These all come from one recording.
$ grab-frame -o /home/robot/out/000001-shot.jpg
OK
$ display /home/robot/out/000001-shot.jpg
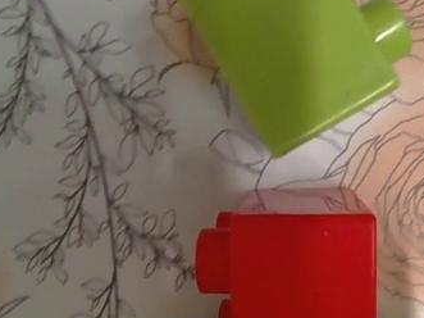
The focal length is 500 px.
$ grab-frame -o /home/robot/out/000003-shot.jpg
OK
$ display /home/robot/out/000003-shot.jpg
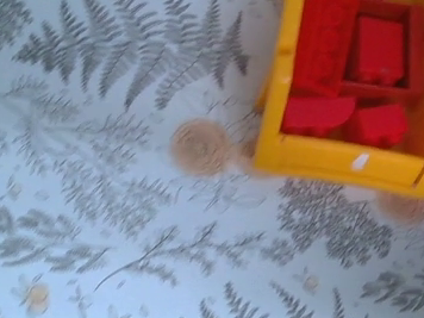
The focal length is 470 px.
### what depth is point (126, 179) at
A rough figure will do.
about 0.31 m

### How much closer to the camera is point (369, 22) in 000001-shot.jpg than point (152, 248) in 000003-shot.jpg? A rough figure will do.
0.23 m

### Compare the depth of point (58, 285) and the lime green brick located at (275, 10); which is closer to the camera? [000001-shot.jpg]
the lime green brick located at (275, 10)

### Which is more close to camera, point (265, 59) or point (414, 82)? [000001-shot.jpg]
point (265, 59)

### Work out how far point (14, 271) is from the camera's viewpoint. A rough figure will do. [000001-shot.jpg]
about 0.10 m

